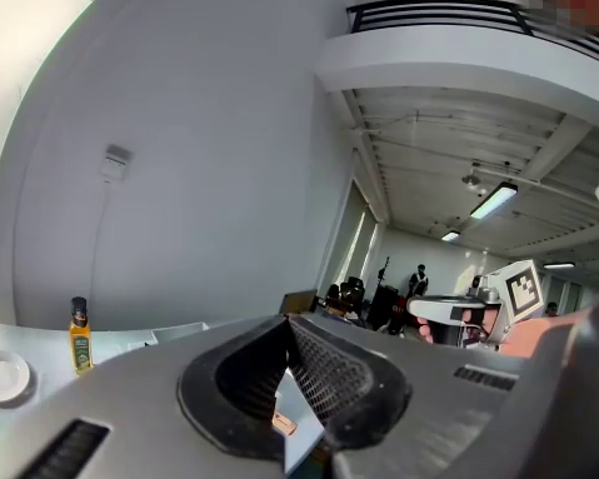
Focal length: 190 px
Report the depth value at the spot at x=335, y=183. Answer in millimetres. 1826
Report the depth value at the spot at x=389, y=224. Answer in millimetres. 5048
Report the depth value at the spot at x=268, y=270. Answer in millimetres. 1255
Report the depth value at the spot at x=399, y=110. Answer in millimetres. 1459
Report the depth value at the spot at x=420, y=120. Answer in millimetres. 1464
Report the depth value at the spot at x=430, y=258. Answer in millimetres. 4457
